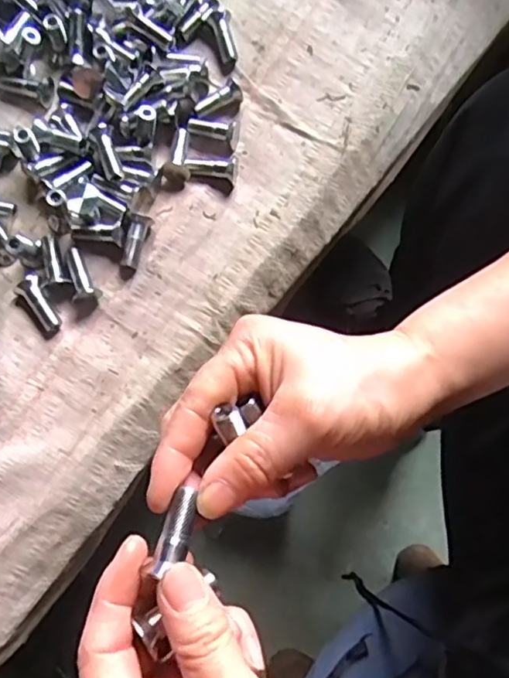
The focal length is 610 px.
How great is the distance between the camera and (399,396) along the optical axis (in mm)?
240

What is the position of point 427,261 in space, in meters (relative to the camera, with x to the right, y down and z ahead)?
(0.108, -0.049, 0.388)

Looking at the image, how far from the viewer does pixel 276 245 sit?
416 millimetres

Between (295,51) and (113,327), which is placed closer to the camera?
(113,327)

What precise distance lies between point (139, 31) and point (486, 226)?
10.59 inches

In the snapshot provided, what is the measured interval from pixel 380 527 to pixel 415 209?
1.321ft

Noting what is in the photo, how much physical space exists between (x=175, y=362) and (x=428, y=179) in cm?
20.0

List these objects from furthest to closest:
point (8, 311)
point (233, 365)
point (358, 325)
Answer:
point (358, 325), point (8, 311), point (233, 365)

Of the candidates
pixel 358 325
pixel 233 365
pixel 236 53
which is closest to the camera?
pixel 233 365

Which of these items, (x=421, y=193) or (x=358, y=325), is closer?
(x=421, y=193)

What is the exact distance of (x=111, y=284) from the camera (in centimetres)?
39.5

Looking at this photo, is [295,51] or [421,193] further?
[295,51]

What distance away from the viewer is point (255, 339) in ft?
0.79

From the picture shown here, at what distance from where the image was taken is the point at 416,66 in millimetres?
460

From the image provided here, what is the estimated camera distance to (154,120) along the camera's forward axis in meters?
0.39

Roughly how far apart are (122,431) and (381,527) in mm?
411

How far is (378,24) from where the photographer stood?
462 millimetres

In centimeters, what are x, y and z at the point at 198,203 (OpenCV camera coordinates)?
(-3.8, -9.2, 41.0)

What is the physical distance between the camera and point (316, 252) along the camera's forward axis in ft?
1.47

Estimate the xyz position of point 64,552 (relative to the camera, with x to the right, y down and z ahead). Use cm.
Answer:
(-11.6, 13.0, 36.6)

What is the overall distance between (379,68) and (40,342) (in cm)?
31.2

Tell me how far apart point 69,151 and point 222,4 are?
0.542 feet

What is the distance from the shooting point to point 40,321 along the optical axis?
0.38 m
